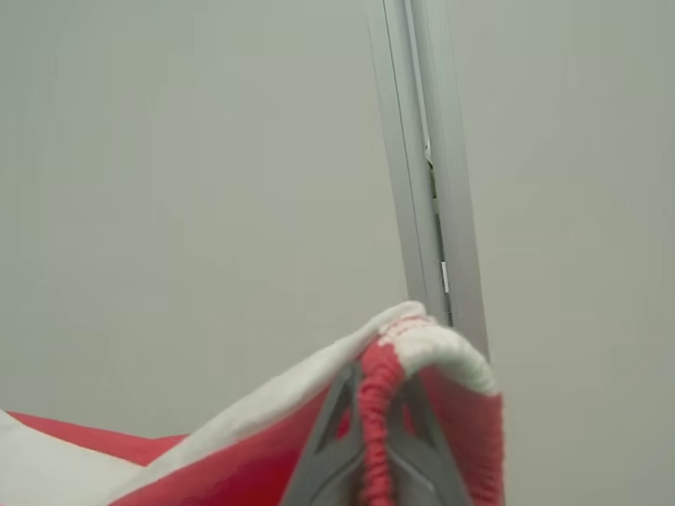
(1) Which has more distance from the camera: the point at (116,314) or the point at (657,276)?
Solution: the point at (116,314)
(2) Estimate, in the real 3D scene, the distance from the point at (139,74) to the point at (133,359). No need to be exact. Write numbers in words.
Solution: thirty-five centimetres
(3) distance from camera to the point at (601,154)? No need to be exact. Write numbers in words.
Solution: forty-three centimetres
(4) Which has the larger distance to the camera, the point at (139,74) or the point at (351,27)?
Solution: the point at (139,74)
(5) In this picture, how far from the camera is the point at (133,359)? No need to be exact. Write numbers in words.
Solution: sixty-five centimetres
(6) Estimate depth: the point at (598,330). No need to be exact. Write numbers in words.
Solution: forty-three centimetres
